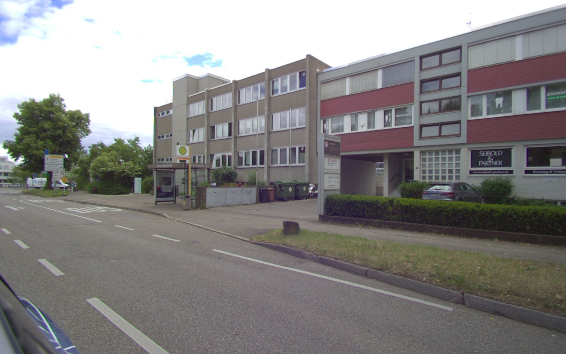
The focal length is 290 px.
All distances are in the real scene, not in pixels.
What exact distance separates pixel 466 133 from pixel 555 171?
15.2 feet

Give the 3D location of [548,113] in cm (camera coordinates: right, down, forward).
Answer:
(1438, -324, 1570)

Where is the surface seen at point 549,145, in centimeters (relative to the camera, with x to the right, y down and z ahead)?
(1678, -181, 1824)

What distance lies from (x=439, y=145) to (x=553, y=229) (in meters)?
13.6

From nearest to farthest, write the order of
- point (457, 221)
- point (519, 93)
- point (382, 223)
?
point (457, 221)
point (382, 223)
point (519, 93)

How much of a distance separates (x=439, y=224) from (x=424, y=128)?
14.5 metres

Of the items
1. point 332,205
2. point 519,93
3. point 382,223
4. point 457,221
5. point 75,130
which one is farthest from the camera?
point 75,130

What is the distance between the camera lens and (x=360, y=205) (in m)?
10.0

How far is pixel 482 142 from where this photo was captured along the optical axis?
1781cm

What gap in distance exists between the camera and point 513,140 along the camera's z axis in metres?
16.8

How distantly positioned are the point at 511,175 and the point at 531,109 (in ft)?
12.3

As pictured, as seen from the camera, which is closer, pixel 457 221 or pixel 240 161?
pixel 457 221

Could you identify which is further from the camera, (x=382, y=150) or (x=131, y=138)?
(x=131, y=138)

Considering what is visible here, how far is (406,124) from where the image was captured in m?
20.5

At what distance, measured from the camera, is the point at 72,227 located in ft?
30.8

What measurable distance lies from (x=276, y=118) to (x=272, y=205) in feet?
47.6

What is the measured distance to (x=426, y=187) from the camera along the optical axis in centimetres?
1478

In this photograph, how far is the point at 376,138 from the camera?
21.9 metres

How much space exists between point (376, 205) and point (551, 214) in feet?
14.0

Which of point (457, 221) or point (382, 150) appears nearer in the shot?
point (457, 221)

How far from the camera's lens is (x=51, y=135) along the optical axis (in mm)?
45158

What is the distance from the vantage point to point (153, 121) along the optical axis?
43.0 meters

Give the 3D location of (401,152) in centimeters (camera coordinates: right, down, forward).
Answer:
(1014, -188, 2434)
